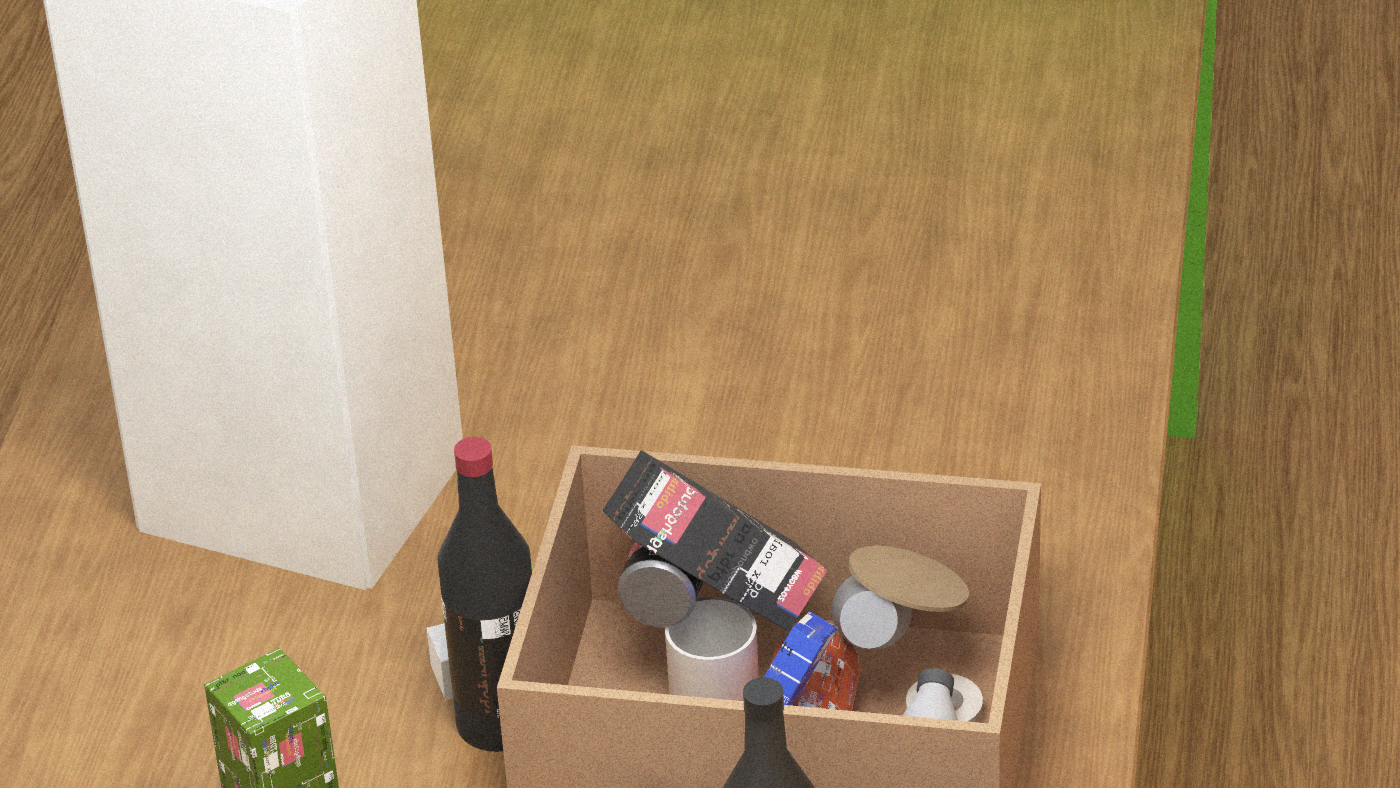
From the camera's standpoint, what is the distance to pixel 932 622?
3.391 meters

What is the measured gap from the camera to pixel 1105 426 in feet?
11.813

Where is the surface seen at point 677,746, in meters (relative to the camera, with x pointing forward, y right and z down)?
(3.127, -0.018, 0.280)

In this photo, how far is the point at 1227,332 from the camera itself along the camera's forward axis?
471.7 cm

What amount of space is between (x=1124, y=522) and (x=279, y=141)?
2.779ft

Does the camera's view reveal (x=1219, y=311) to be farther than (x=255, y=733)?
Yes

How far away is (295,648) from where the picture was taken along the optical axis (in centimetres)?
341.6

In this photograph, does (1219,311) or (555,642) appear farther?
(1219,311)

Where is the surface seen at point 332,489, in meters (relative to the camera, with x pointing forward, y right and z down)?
(3.407, -0.318, 0.083)

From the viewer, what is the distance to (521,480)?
3577mm

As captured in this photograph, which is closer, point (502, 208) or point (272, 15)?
point (272, 15)

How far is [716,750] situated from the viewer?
3122 mm

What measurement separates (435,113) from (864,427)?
67.2cm

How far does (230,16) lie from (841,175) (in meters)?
0.958

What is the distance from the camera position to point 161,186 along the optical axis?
3.261 meters

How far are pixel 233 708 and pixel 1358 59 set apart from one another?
2.518 meters

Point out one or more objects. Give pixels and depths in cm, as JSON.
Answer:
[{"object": "cup", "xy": [868, 617], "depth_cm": 322.2}]

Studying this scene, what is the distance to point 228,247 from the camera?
3274 millimetres
